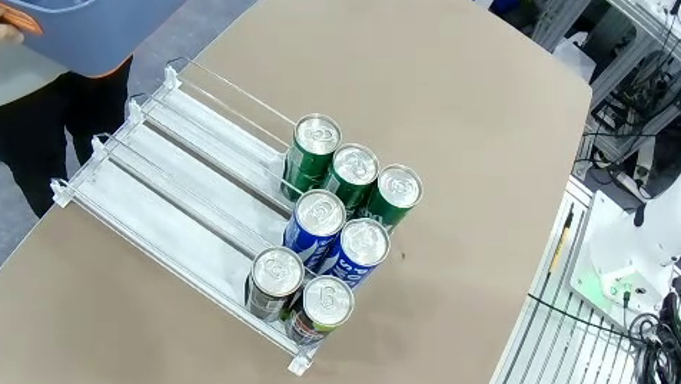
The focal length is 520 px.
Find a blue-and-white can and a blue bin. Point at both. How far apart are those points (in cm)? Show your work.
Blue-and-white can: at (318, 217), depth ≈ 50.9 cm
Blue bin: at (89, 33), depth ≈ 39.3 cm
Offset in the image plane ≈ 25.1 cm
Depth offset = 50.9 - 39.3 = 11.6 cm
Total distance = √(offset in the image plane² + depth offset²) = √(25.1² + 11.6²) = 27.7 cm
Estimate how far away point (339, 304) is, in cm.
50.0
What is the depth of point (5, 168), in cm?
155.9
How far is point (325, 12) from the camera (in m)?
0.808
